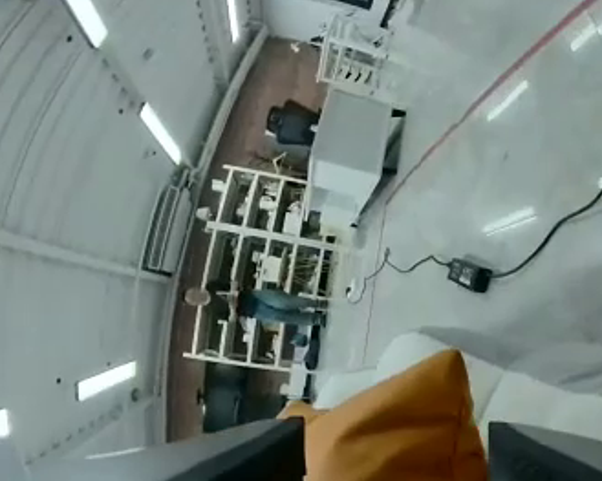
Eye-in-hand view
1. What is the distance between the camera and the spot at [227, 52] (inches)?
about 199.1 in
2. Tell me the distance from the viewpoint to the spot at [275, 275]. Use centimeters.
about 329.9 cm
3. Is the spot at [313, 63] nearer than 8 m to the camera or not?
yes
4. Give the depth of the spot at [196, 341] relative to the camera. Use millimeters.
about 4111 mm
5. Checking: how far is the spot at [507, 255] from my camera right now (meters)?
about 0.390 m
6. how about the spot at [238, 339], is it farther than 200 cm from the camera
yes
